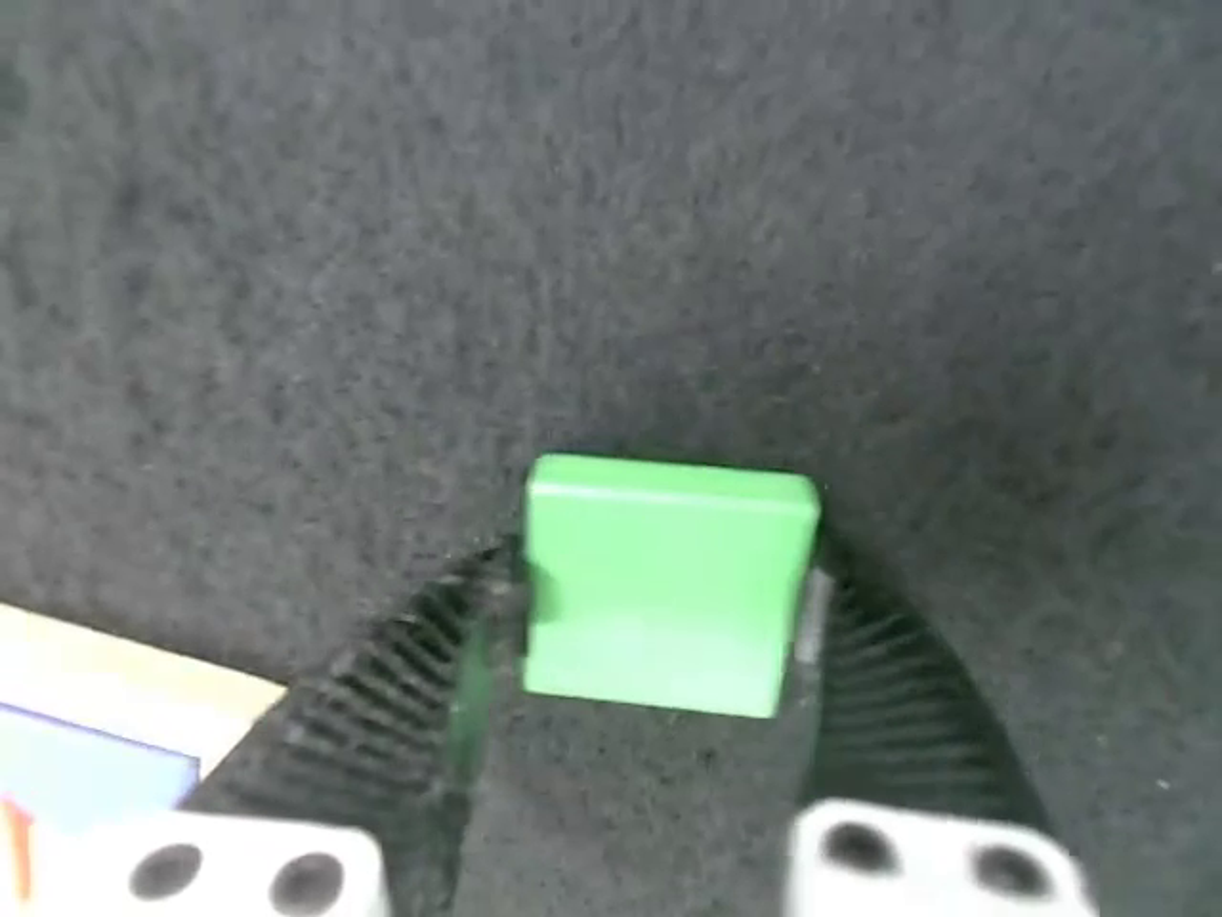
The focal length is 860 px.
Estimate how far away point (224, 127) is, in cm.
10.0
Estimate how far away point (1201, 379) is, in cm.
11.0
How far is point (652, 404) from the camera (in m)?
0.114
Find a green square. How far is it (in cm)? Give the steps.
Position in the image: (669, 583)
Edges: (529, 573), (799, 598)
Apparent span = √((799 - 529)² + (598 - 573)²) = 271 px
True span ≈ 3.6 cm
Depth = focal length × true span / apparent span = 860 × 3.6 / 271 = 11.4 cm
